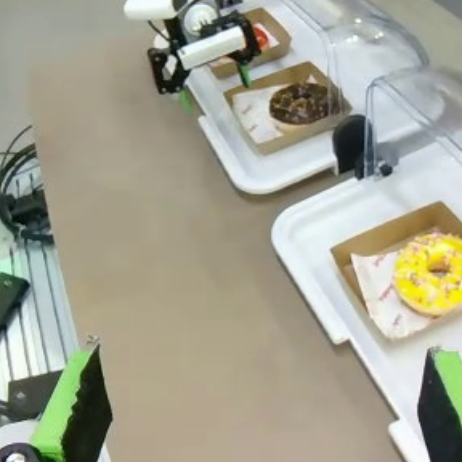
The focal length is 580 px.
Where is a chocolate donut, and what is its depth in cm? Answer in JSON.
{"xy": [299, 103], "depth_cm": 78.8}
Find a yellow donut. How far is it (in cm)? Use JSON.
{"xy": [441, 270], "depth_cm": 56.8}
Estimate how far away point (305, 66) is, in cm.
85.4
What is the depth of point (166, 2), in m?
0.63
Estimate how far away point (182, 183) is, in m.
0.77
